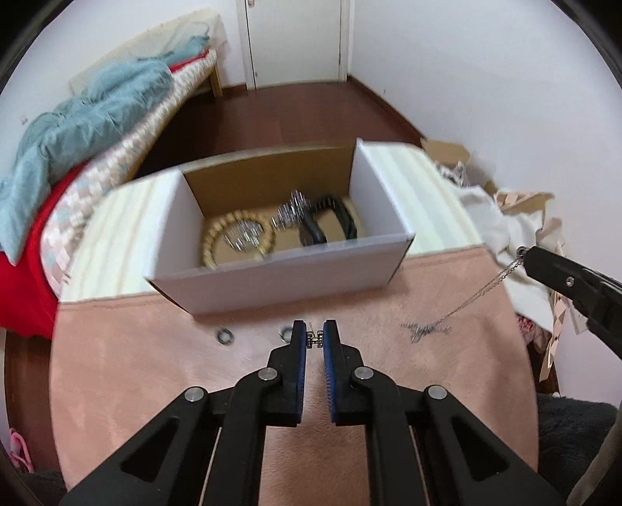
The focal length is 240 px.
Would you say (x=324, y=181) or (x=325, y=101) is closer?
(x=324, y=181)

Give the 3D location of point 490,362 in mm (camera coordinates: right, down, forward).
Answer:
(167, 92, 165)

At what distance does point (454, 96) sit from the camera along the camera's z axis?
716 millimetres

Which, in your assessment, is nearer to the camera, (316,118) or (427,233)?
(427,233)

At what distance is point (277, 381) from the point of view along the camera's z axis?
0.07 metres

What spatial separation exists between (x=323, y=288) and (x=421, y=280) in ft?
0.32

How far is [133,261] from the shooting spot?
0.735 feet

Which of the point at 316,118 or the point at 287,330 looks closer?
the point at 287,330

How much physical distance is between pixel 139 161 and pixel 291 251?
0.62 m

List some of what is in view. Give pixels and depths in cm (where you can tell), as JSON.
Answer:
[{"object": "black band", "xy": [329, 221]}, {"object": "white cardboard box", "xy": [273, 283], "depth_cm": 16.5}, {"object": "beaded bracelet", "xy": [218, 234]}, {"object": "pink mat", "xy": [156, 370], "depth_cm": 16.4}, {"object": "small silver earring", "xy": [314, 340], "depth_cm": 12.9}, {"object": "blue blanket", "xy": [78, 128]}]

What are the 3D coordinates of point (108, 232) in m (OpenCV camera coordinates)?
(-0.297, -0.046, 0.250)

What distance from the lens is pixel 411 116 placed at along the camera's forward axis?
1.11 meters

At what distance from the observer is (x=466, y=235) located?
24.1 centimetres

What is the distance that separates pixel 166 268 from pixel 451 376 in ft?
0.81

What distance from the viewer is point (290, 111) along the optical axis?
4.451 feet

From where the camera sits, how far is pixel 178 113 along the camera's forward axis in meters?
1.53

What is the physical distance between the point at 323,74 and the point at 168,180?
7.290 ft

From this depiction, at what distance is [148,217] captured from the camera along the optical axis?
25.9 cm
